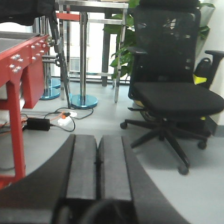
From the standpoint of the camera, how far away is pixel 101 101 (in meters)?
2.832

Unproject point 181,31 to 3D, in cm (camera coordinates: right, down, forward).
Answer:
(49.1, -57.9, 167.8)

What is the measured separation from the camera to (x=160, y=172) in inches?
58.91

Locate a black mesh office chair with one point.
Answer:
(173, 93)

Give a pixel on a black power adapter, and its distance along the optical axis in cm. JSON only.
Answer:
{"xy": [38, 123], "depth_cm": 201.4}

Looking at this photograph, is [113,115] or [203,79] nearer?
[203,79]

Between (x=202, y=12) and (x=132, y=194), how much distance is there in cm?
229.9

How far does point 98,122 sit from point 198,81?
0.984 m

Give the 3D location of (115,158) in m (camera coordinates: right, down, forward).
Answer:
(0.001, 0.015, 0.075)

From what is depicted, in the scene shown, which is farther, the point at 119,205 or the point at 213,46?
the point at 213,46

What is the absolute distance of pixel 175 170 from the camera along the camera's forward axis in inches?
60.43

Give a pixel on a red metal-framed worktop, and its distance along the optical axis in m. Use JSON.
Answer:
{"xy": [0, 75], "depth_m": 0.728}

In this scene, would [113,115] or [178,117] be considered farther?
[113,115]

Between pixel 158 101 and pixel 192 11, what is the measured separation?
27.10 inches

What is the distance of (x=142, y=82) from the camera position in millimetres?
1929

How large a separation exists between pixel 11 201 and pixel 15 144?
1203 millimetres

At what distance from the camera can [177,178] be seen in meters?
1.465

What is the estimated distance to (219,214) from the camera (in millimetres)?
1235

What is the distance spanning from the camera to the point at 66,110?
8.156 ft

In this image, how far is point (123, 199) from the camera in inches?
2.87
